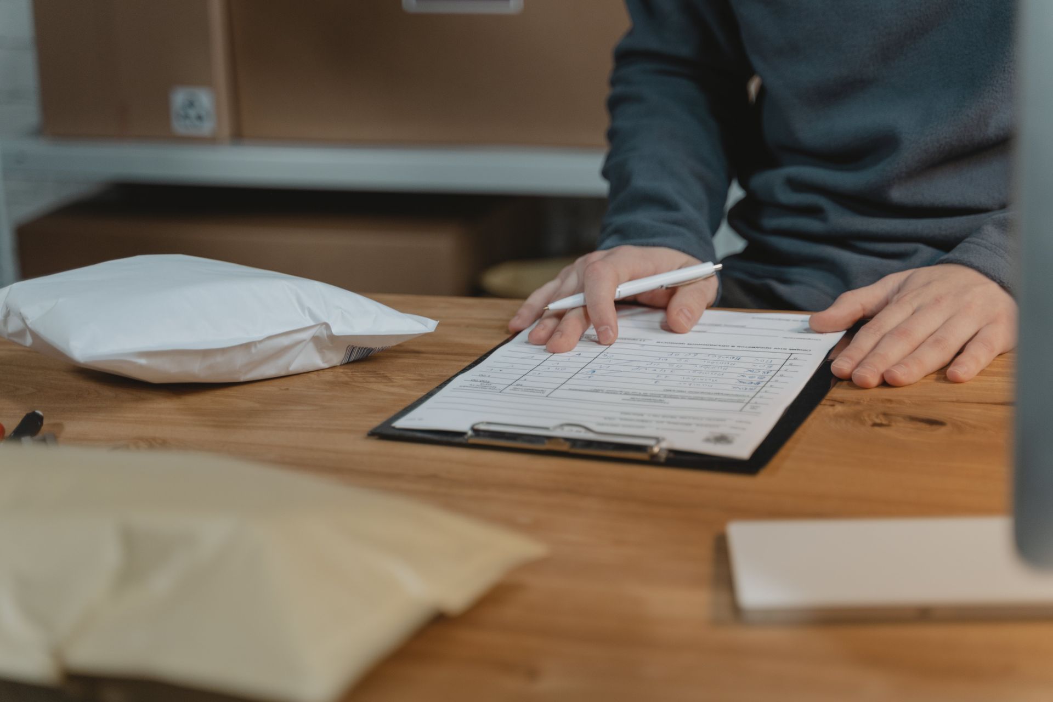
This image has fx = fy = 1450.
Prompt: Looking at this photo, what's the depth of the metal clipboard clip at x=567, y=439?
A: 129.3 cm B: 82.5 cm
Response: B

Prompt: From the black clipboard at x=605, y=439, how far is the white pen at x=646, y=284?
A: 26.4 cm B: 48.5 cm
Response: A

Prompt: distance camera the black clipboard
A: 41.4 cm B: 82.2 cm C: 20.9 cm
Response: B

